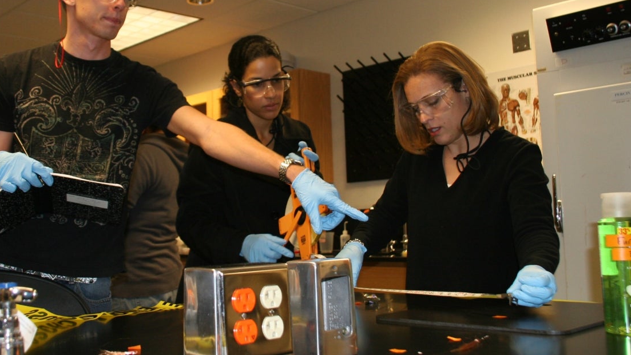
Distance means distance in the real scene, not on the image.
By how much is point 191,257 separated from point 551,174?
1496mm

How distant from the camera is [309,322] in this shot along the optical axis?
2.91ft

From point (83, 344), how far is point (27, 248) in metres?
0.53

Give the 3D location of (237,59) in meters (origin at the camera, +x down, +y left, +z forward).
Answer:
(-0.40, 0.27, 2.14)

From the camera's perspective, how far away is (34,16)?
443 centimetres

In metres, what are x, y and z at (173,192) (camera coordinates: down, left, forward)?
(0.07, 0.62, 2.72)

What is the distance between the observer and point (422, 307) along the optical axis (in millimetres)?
1340

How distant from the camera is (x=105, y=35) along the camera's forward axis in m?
1.59

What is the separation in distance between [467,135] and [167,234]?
150 cm

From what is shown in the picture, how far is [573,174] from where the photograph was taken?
2532 mm

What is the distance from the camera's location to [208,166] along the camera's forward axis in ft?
6.74

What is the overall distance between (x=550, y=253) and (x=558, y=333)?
0.37 m

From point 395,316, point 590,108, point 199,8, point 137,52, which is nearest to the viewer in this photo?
point 395,316

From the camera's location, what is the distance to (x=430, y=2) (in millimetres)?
3841

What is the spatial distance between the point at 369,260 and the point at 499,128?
66.0 inches

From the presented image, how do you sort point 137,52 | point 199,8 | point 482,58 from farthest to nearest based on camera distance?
1. point 137,52
2. point 199,8
3. point 482,58

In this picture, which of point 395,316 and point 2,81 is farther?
point 2,81

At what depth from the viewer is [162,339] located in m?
1.12

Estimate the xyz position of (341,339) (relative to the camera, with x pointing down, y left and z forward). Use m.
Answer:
(0.23, -0.04, 0.91)

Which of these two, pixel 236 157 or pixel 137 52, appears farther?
pixel 137 52

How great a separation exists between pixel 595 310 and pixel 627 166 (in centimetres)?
138

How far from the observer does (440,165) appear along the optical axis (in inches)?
68.8

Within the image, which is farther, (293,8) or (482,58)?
(293,8)
